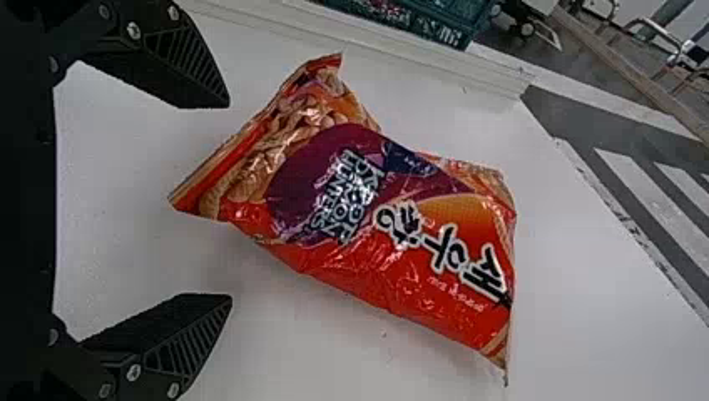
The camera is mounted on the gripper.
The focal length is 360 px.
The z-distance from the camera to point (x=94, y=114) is 0.24 m.
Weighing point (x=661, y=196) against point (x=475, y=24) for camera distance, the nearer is point (x=475, y=24).
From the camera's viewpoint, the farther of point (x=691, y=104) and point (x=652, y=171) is point (x=691, y=104).
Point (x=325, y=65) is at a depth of 0.27 m.
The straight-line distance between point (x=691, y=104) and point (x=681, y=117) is 0.61 m.
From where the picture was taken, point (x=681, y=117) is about 5.21 m away.
